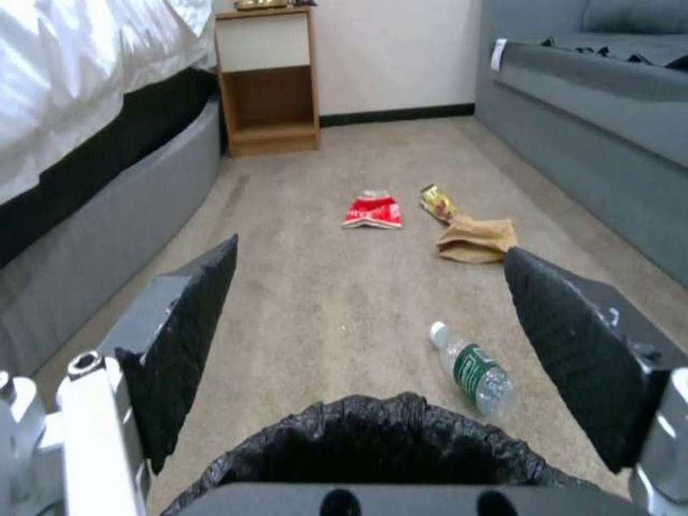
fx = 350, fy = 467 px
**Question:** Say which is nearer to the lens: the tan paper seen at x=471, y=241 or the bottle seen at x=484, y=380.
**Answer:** the bottle

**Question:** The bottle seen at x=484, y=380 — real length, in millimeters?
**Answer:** approximately 171 mm

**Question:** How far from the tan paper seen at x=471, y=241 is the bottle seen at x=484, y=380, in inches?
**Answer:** approximately 14.8 in

